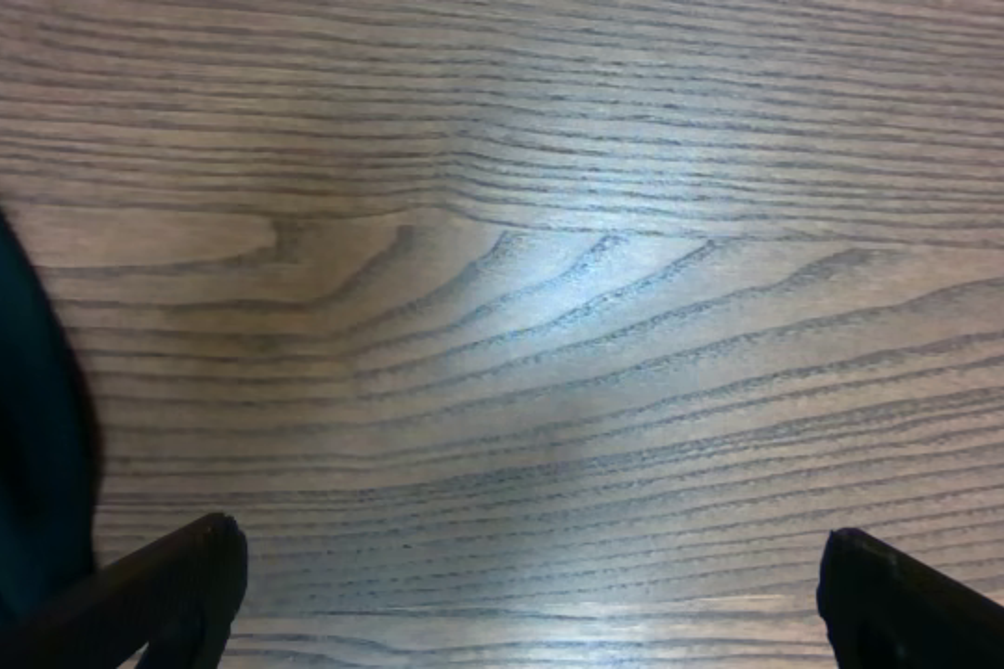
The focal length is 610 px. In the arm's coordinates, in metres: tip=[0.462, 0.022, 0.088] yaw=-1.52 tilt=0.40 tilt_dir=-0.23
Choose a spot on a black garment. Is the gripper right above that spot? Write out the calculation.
Black garment: pixel (17, 417)
Spot straight below the gripper: (499, 421)
Gap right in the picture ≈ -0.125 m
Gap up in the picture ≈ 0.006 m
Picture right, in the arm's axes = (cos(yaw), sin(yaw)) = (cos(-1.52), sin(-1.52)) = (0.051, -0.999)
Picture up, in the arm's axes = (-sin(yaw), cos(yaw)) = (0.999, 0.051)
Move = gap right · picture right + gap up · picture up = -0.125 · (0.051, -0.999) + 0.006 · (0.999, 0.051) = (0.000, 0.125) m
Goal = tip + move = (0.462, 0.022) + (0.000, 0.125) = (0.462, 0.147) m
Distance to move = √(0.000² + 0.125²) = 0.125 m
Lined up (within 0.02 m)? 0.125 ≥ 0.02, so no
